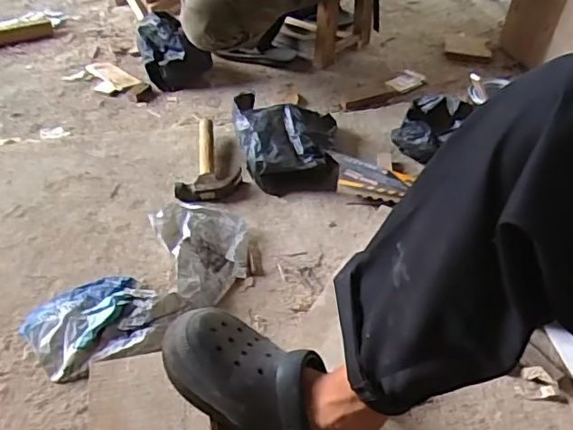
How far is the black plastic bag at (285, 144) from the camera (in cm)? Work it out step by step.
Opposite edges: (233, 125), (337, 125)
Actual size across the line of sight ~ 20.4 cm
Size in pixels = 337 - 233 = 104 px
Focal length ~ 560 px
Depth = focal length * actual size / size in pixels = 560 * 20.4 / 104 = 109.8 cm
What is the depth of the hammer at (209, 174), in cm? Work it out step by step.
Opposite edges: (207, 117), (207, 201)
Actual size across the line of sight ~ 16.6 cm
Size in pixels = 201 - 117 = 84 px
Depth = focal length * actual size / size in pixels = 560 * 16.6 / 84 = 110.7 cm
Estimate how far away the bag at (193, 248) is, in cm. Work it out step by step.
Opposite edges: (197, 205), (197, 307)
Actual size across the line of sight ~ 16.8 cm
Size in pixels = 307 - 205 = 102 px
Depth = focal length * actual size / size in pixels = 560 * 16.8 / 102 = 92.2 cm
